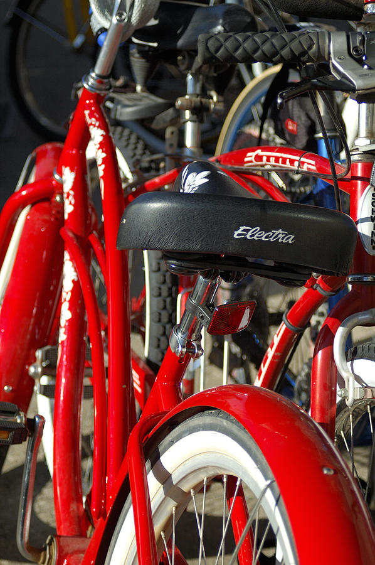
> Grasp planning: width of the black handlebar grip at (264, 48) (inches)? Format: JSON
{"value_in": 1.2}
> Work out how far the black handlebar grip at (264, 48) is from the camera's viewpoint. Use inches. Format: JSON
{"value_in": 36.2}
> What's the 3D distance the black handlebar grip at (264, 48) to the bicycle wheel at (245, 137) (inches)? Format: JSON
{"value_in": 33.2}
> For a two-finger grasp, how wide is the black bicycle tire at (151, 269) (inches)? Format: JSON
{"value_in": 2.2}
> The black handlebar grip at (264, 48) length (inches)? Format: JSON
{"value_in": 5.1}
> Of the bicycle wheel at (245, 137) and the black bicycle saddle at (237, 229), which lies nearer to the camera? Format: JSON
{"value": "black bicycle saddle"}
